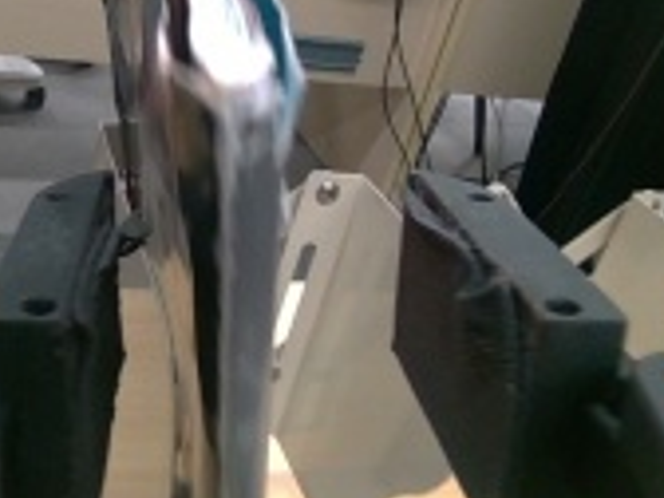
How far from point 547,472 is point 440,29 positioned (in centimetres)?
177.2

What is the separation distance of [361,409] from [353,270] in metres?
0.052

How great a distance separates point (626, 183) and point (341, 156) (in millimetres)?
646

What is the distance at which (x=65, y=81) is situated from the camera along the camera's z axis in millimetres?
2179

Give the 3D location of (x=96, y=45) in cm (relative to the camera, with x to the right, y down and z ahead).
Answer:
(-42.5, -36.9, 149.4)

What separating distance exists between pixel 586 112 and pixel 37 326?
1.701 meters

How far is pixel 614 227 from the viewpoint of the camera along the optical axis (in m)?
0.405

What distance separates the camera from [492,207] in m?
0.098

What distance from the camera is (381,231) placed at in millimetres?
322

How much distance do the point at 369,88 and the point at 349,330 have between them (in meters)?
1.643

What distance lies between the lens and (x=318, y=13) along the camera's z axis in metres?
1.646

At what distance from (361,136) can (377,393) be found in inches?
66.95

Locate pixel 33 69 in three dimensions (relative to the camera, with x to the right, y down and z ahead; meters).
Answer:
(-0.719, -0.435, 1.970)

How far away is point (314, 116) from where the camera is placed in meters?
2.198

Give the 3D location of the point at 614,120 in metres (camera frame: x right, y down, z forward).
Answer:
(0.500, -0.236, 1.660)

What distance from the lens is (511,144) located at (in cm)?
235.1

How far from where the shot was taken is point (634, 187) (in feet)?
5.681

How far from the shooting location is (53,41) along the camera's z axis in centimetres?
145.7
